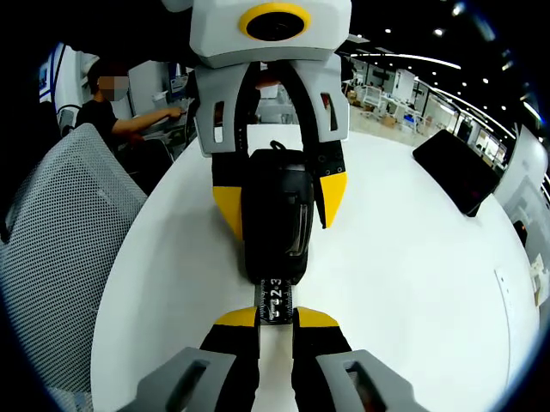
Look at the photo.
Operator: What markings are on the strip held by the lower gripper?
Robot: It has white numbers and measuring marks on a black background.
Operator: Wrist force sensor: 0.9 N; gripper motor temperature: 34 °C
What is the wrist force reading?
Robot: 0.9 N
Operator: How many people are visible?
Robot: One person is visible, seated at the left.
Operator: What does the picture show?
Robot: Two grippers with black and yellow fingertips hold a black tape measure and the end of its tape above a white table in an office-like room.
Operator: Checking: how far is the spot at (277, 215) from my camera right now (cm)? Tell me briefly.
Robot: About 11.3 cm from the camera.
